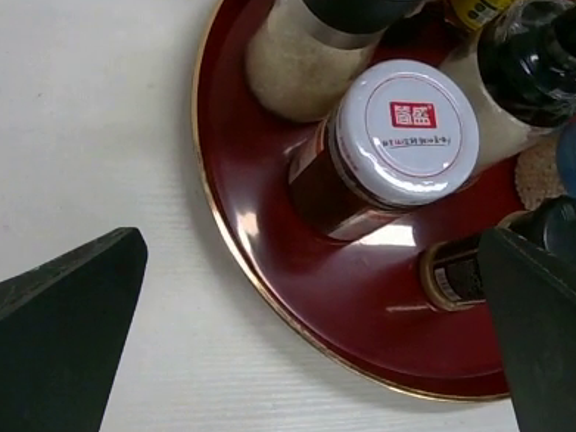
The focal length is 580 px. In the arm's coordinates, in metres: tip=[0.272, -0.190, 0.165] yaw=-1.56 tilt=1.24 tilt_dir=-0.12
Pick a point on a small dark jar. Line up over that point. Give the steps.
Small dark jar: pixel (560, 236)
Spot straight below the gripper: (212, 308)
Offset right in the picture ≈ 0.119 m
Offset up in the picture ≈ 0.020 m
Picture right, in the arm's axes = (cos(yaw), sin(yaw)) = (cos(-1.56), sin(-1.56)) = (0.011, -1.000)
Picture up, in the arm's axes = (-sin(yaw), cos(yaw)) = (1.000, 0.011)
Move = offset right × picture right + offset up × picture up = 0.119 × (0.011, -1.000) + 0.020 × (1.000, 0.011) = (0.021, -0.119) m
New position = tip + move = (0.272, -0.190) + (0.021, -0.119) = (0.293, -0.309) m
Length of the move = √(0.021² + (-0.119)²) = 0.121 m
Lined up before moving (within 0.02 m)? 0.121 ≥ 0.02, so no
